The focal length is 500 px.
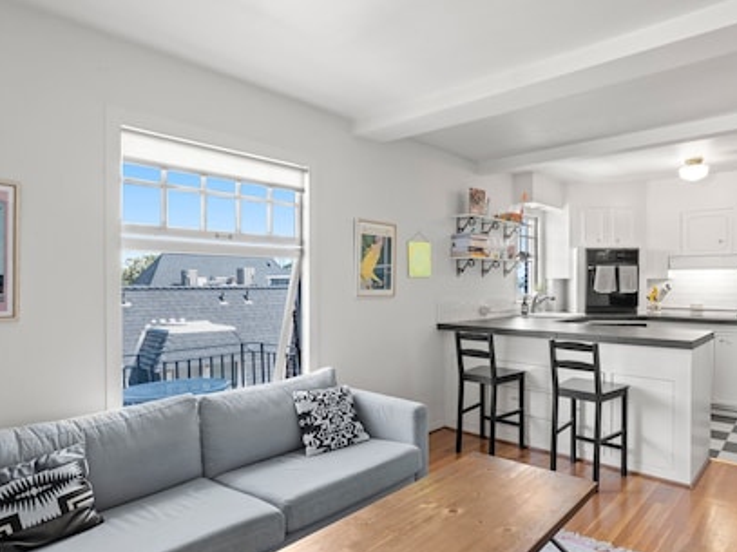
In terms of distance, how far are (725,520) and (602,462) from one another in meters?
0.94

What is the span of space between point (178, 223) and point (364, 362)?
1711 mm

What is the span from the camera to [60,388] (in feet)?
8.29

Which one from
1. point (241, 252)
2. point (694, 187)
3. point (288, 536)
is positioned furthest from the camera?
point (694, 187)

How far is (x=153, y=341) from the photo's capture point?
118 inches

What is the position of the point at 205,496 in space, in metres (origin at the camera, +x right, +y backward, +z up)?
(-0.73, -2.34, -1.01)

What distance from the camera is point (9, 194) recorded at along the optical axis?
240 cm

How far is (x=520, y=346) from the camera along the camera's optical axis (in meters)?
4.10

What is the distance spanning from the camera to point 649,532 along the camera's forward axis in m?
2.56

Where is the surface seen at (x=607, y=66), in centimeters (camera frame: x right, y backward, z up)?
(126, -252, 110)

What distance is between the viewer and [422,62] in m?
2.87

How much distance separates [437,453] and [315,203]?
2191 millimetres

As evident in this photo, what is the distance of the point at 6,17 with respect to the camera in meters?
2.41

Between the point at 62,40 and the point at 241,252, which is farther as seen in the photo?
the point at 241,252

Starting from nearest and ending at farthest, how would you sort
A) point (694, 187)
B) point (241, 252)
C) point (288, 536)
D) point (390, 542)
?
point (390, 542)
point (288, 536)
point (241, 252)
point (694, 187)

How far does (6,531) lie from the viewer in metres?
1.89

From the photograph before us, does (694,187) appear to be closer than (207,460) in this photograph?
No

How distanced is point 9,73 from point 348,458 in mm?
2455

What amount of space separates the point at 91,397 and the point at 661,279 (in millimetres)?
5981

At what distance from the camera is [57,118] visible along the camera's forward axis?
2.53m

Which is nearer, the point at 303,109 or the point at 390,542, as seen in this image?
the point at 390,542

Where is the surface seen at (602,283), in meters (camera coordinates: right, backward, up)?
(2.91, -5.92, -0.09)

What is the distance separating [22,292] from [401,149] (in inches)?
113
